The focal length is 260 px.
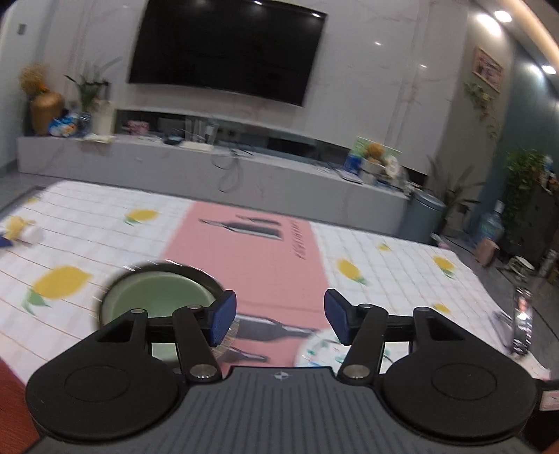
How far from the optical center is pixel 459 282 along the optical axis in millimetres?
538

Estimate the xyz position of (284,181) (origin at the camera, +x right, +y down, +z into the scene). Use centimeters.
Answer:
(2.5, -30.8, 151.2)

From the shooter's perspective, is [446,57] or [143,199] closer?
[143,199]

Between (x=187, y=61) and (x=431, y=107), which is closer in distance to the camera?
(x=187, y=61)

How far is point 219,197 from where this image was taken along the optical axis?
4.983 ft

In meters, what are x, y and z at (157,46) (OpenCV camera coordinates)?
(-0.757, -1.150, 1.159)

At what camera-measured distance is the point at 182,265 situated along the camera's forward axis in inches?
9.23

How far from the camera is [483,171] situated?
1735mm

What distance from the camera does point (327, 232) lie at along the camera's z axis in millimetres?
604

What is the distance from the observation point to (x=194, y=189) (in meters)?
1.480

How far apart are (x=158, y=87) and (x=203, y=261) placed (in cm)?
154.8

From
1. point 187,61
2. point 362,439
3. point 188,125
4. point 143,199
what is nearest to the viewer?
point 362,439

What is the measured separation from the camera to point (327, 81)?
4.753ft

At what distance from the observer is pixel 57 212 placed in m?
0.389

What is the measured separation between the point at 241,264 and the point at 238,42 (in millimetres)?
1430

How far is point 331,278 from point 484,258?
6.621ft

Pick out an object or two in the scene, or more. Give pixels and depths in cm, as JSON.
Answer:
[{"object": "dark-rimmed pale green bowl", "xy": [157, 297], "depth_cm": 21.5}]

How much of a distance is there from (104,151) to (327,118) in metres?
1.452
